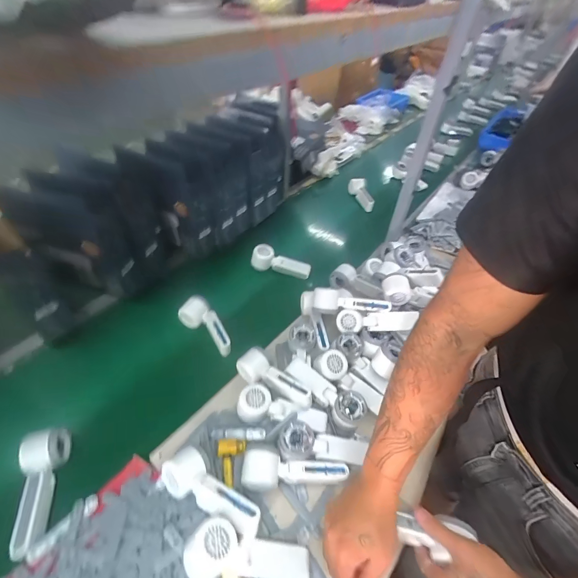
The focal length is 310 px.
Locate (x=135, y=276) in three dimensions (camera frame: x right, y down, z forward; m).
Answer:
(-0.381, -0.031, 0.770)

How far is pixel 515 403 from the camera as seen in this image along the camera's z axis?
0.388m

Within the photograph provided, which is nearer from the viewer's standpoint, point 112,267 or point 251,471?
point 251,471

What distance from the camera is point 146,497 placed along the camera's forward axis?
47.7 cm

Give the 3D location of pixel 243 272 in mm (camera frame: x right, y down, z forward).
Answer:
(-128, -46, 865)

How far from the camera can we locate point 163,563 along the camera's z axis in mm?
420

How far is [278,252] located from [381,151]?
0.907m

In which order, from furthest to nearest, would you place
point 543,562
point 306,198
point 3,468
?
1. point 306,198
2. point 3,468
3. point 543,562

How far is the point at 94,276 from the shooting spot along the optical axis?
75.6 cm

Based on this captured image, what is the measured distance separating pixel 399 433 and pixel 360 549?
170 millimetres

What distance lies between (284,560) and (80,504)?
1.025 feet

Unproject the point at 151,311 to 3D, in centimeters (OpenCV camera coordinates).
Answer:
(-33.5, 5.4, 75.5)

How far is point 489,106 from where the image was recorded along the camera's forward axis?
85.35 inches

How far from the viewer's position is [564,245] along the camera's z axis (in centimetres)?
23.3

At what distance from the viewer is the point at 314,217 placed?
132.3 cm

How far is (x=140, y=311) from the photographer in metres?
0.747

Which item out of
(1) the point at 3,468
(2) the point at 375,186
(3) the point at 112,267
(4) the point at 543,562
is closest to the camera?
(4) the point at 543,562

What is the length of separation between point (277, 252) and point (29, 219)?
2.626ft

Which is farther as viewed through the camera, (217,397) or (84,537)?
(217,397)

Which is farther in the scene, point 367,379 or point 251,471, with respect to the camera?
point 367,379

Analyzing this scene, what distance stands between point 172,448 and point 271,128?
0.884 metres

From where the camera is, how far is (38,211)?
0.627m

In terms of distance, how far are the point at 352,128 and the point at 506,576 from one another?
5.990ft
